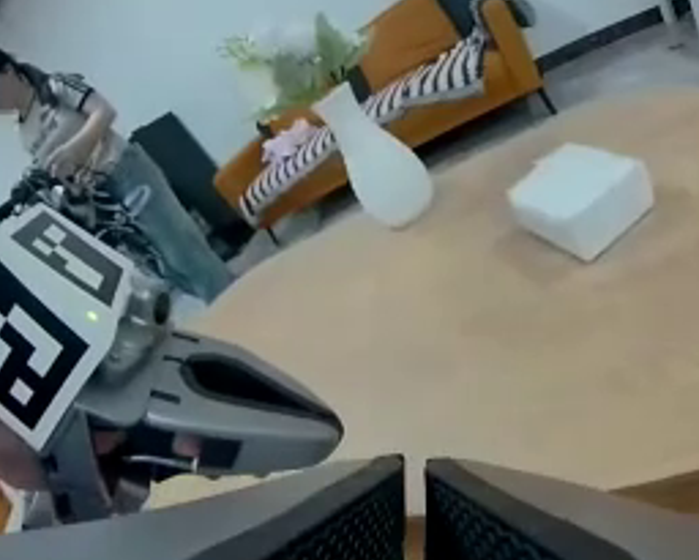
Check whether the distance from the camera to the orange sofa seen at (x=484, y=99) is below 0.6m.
no
